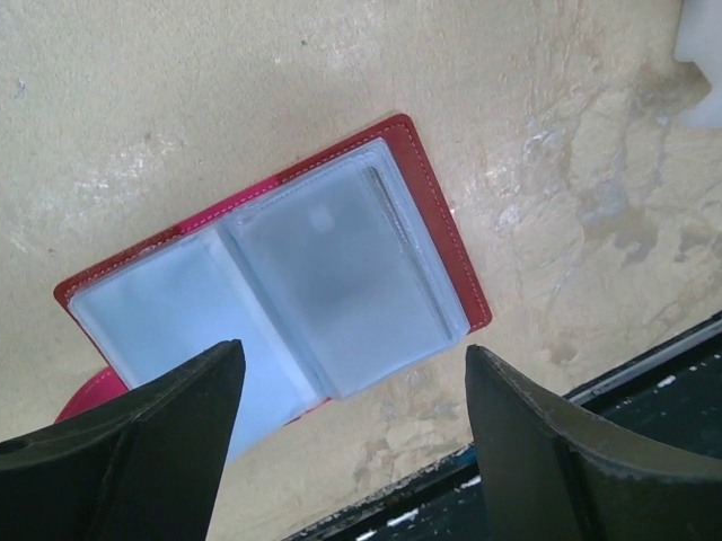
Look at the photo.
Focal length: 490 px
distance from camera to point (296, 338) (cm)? 20.9
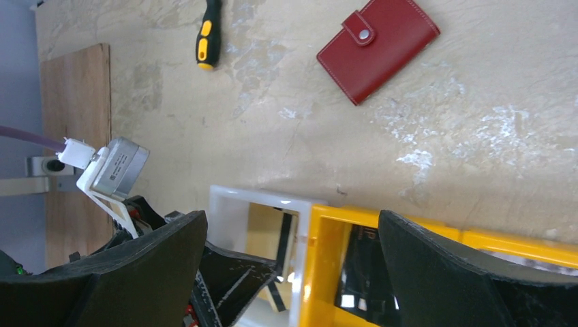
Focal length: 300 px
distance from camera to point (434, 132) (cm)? 29.1
